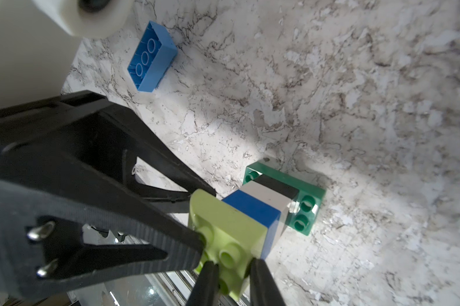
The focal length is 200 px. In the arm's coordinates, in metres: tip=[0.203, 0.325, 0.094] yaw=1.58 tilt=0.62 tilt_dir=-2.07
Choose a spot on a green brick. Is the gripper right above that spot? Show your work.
Green brick: at (300, 220)
Going straight down, the gripper lands at: (230, 273)
Error right in the image ≈ 0.017 m
Error up in the image ≈ 0.001 m
Image right, in the arm's axes = (cos(yaw), sin(yaw)) = (cos(1.58), sin(1.58)) = (-0.009, 1.000)
Image up, in the arm's axes = (-sin(yaw), cos(yaw)) = (-1.000, -0.009)
Move = error right * image right + error up * image up = 0.017 * (-0.009, 1.000) + 0.001 * (-1.000, -0.009) = (-0.001, 0.017) m
Goal = tip + move = (0.203, 0.325) + (-0.001, 0.017) = (0.202, 0.342) m
Distance to move = sqrt((-0.001)^2 + 0.017^2) = 0.017 m
Lined up (within 0.02 m)? 0.017 < 0.02, so yes
